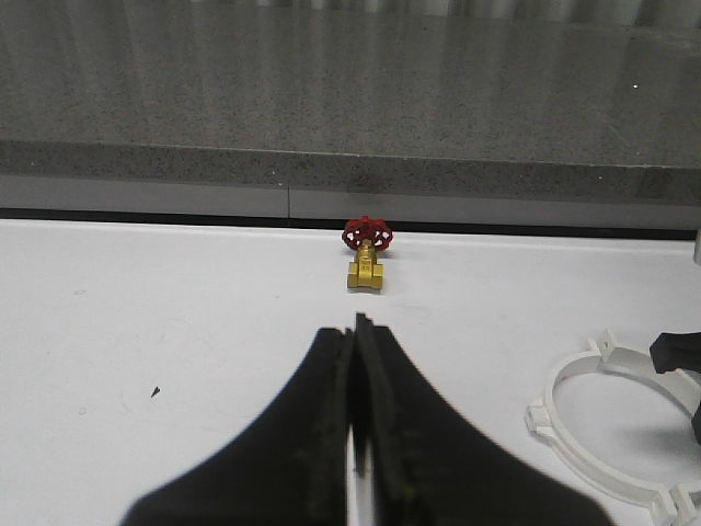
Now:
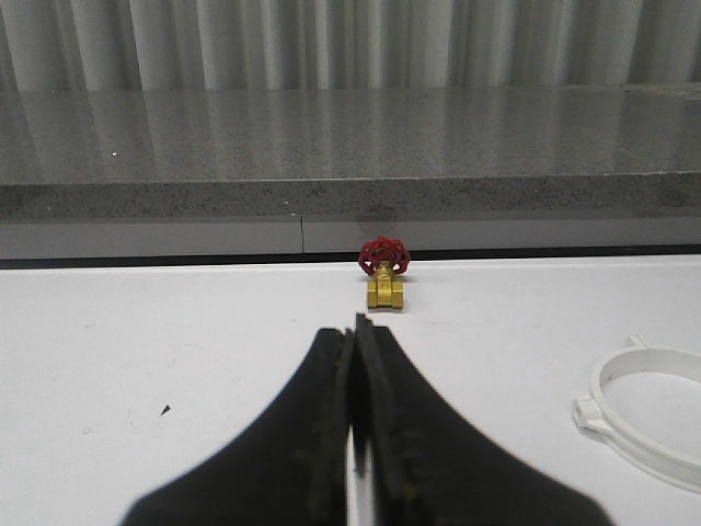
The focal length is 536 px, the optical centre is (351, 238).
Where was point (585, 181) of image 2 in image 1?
[570, 170]
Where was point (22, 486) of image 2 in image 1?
[27, 466]
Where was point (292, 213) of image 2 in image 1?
[279, 183]
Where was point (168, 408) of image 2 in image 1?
[158, 389]
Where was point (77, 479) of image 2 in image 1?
[77, 461]
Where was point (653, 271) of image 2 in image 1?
[622, 259]
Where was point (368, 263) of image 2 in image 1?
[351, 238]
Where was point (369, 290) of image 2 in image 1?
[351, 273]
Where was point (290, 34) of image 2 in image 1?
out of view
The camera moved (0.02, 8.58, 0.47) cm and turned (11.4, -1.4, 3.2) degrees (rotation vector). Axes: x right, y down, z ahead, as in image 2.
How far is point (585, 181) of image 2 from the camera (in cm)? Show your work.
Match in image 1: (570, 170)
Lens distortion: small
Corrected for the turn = (570, 170) rotated by (-11.4, 1.4, -3.2) degrees = (583, 264)
Shift in y = 264 - 181 = 83 px
Pixels from centre = 264 - 238 = 26 px
Depth = (focal length * move down - pixels from centre * move ahead) / shift = (536 * 8.58 - 26 * 0.47) / 83 = (4598.88 - 12.22) / 83 = 4586.66 / 83 = 55.3 cm
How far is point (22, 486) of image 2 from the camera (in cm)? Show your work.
Match in image 1: (27, 466)
Lens distortion: small
Corrected for the turn = (27, 466) rotated by (-11.4, 1.4, -3.2) degrees = (25, 621)
Shift in y = 621 - 486 = 135 px
Pixels from centre = 621 - 238 = 383 px
Depth = (focal length * move down - pixels from centre * move ahead) / shift = (536 * 8.58 - 383 * 0.47) / 135 = (4598.88 - 180.01) / 135 = 4418.87 / 135 = 32.7 cm
